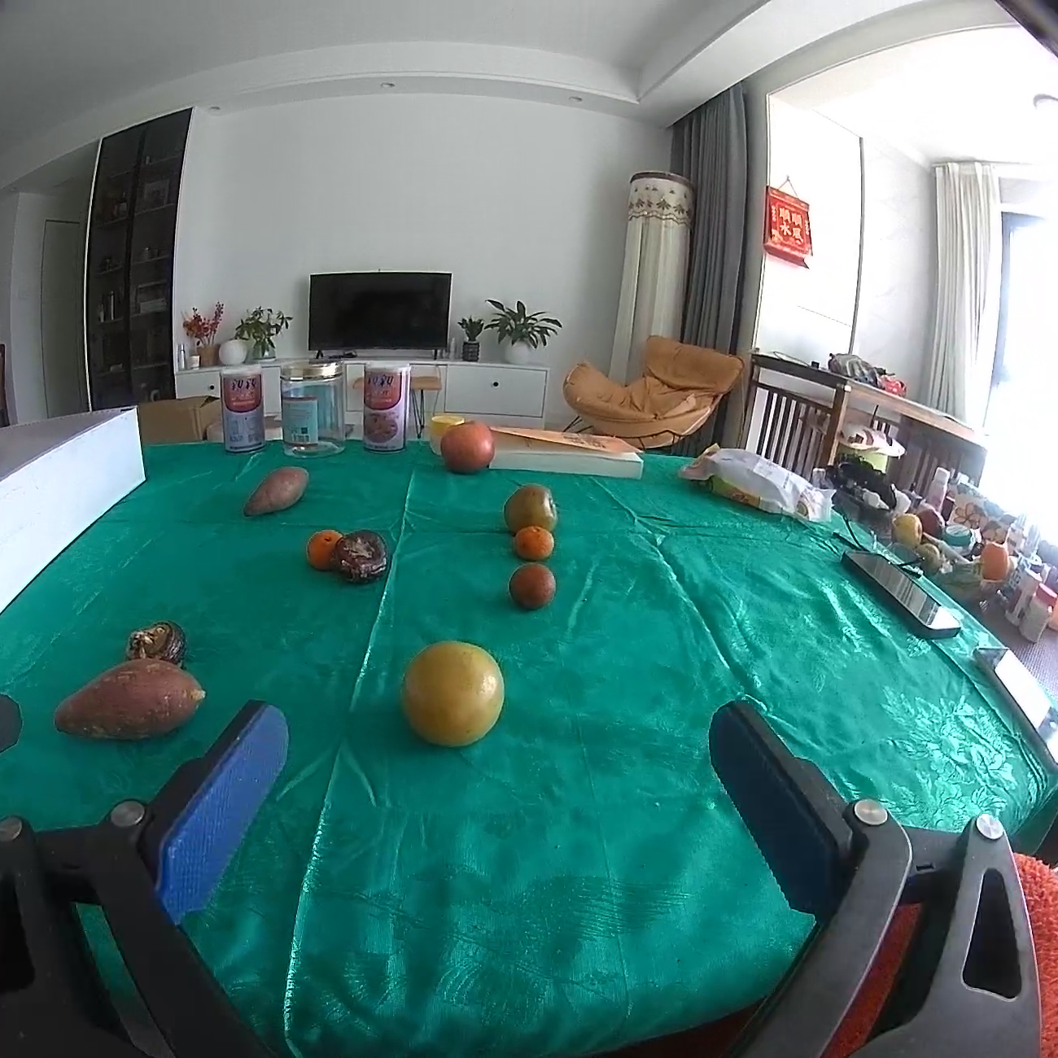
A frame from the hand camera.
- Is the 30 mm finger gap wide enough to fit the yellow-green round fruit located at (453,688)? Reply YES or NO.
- NO
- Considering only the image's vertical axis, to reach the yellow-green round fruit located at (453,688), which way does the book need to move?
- Down
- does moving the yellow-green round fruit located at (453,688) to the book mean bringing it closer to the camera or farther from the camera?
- Farther
